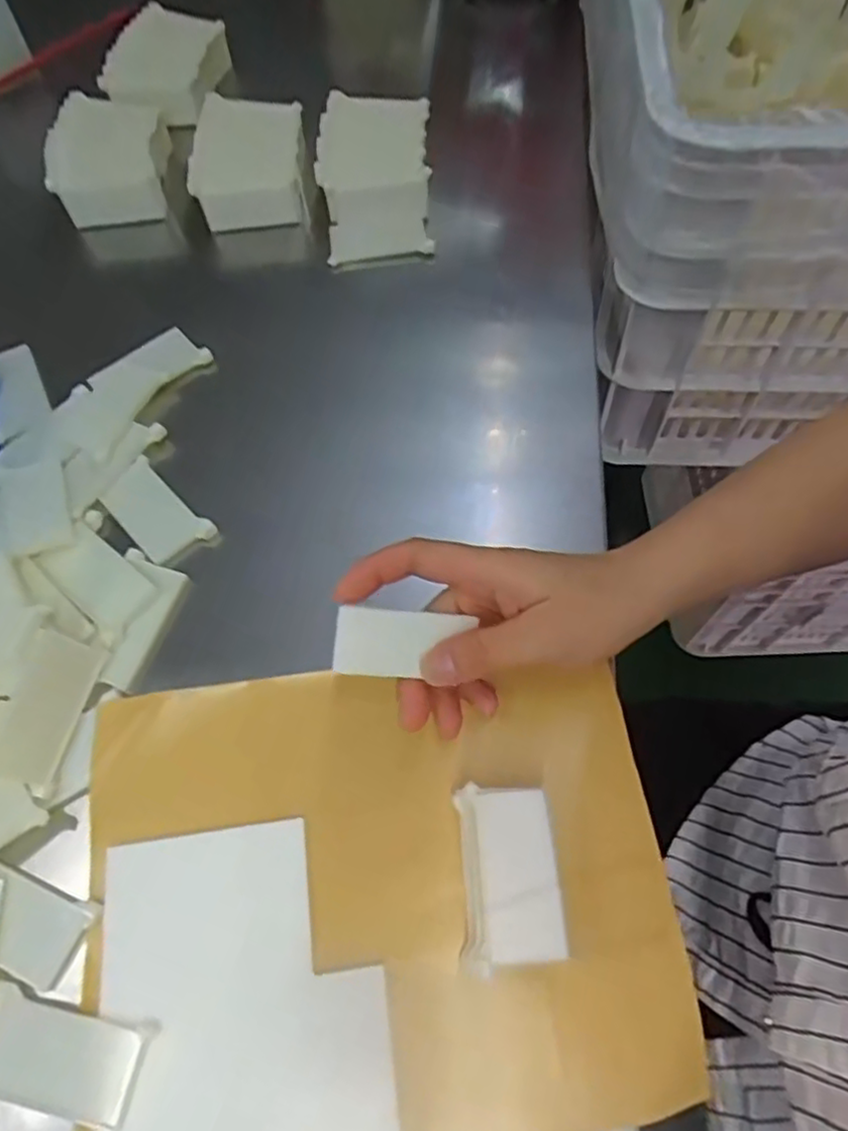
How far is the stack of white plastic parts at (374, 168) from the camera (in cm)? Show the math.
Endpoints: (338, 90), (343, 265)
True size ≈ 13.4 cm
Size in the image = sqrt((343 - 338)^2 + (265 - 90)^2) = 175 px
Focal length ≈ 700 px
Distance from the camera = focal length * true size / size in the image = 700 * 13.4 / 175 = 53.6 cm
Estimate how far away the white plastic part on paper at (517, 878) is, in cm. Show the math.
Endpoints: (505, 788), (515, 967)
True size ≈ 7.9 cm
Size in the image = sqrt((515 - 505)^2 + (967 - 788)^2) = 179 px
Distance from the camera = focal length * true size / size in the image = 700 * 7.9 / 179 = 30.9 cm
